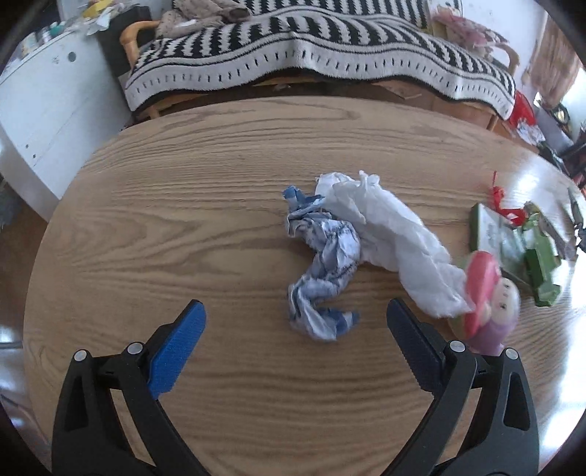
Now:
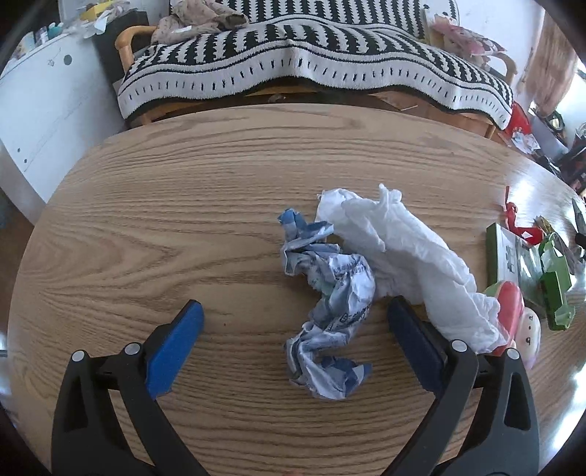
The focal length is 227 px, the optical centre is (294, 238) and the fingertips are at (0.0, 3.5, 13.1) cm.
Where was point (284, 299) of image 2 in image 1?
[288, 260]
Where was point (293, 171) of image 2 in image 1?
[297, 157]
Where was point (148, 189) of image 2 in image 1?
[169, 174]
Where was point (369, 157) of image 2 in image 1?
[365, 144]
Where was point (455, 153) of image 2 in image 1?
[445, 141]
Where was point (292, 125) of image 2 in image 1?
[295, 116]
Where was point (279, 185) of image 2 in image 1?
[285, 169]
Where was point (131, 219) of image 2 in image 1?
[154, 201]
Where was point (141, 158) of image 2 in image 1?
[159, 147]
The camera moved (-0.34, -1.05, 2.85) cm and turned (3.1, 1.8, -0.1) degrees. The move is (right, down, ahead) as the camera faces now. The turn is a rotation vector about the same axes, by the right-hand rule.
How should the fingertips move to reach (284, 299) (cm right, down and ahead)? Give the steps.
In image 1: (288, 260)
Lens distortion: small
Without the rotation = (288, 260) rotated by (-3.1, -1.8, 0.1) degrees = (281, 272)
Shift in y = 272 - 299 = -27 px
Pixels from centre = 272 - 238 = 34 px
Depth = (focal length · move down - pixels from centre · move ahead) / shift = (227 · (-1.05) - 34 · 2.85) / (-27) = (-238.35 - 96.9) / (-27) = -335.25 / (-27) = 12.4 cm
Right of the camera = (x - centre x) · depth / focal length = (284 - 294) · 12.4 / 227 = -0.5 cm
Down from the camera = (y - centre y) · depth / focal length = (299 - 238) · 12.4 / 227 = 3.3 cm
Offset = (right, down, depth) - fingertips = (-0.5, 3.3, 12.4) - (0.0, 3.5, 13.1) = (-0.5, -0.2, -0.7) cm
Between the fingers? yes
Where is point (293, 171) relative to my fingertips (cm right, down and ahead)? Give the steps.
In image 1: (297, 157)
Lens distortion: small
Without the rotation = (297, 157) rotated by (-3.1, -1.8, 0.1) degrees = (290, 171)
Shift in x = 290 - 293 = -3 px, too small to triangulate
Estimated depth ≈ 17.3 cm
Right of the camera = (x - centre x) · depth / focal length = (293 - 294) · 17.3 / 227 = -0.1 cm
Down from the camera = (y - centre y) · depth / focal length = (171 - 238) · 17.3 / 227 = -5.1 cm
Offset = (right, down, depth) - fingertips = (-0.1, -5.1, 17.3) - (0.0, 3.5, 13.1) = (-0.1, -8.6, 4.2) cm
Between the fingers? no
